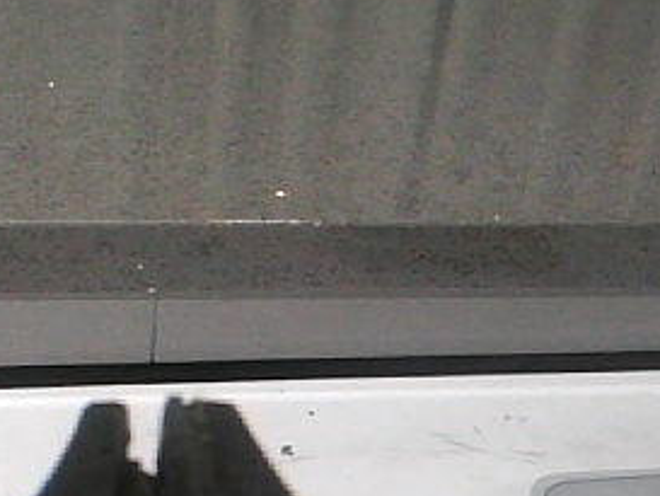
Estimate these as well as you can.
Next, the distance between the surface at column 252, row 148 and the surface at column 390, row 306. No need to be exact.
5 inches
How far away does the surface at column 351, row 134 sit from the point where this was shot? No need to be exact.
28 inches
Estimate depth: the surface at column 390, row 306. No need to be exact.
25 inches
Next: the surface at column 349, row 487 or the surface at column 262, row 473, which is closer to the camera?
the surface at column 262, row 473
What's the camera's distance to the surface at column 42, row 337? No need to be exact.
23 inches
What's the range from the camera to the surface at column 252, row 148? No need to be exact.
26 inches
I'm checking: the surface at column 385, row 313 further than 14 inches from the camera?
yep
